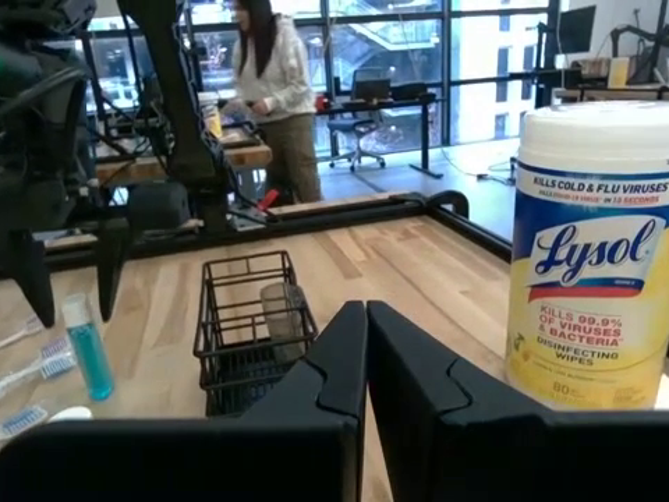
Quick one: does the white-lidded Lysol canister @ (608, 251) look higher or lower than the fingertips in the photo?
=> Higher.
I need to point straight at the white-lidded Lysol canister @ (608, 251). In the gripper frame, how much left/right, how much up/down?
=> 6.2 inches to the right, then 1.7 inches down.
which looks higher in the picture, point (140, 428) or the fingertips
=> The fingertips.
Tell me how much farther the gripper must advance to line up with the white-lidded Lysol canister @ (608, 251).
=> Around 6.2 inches.
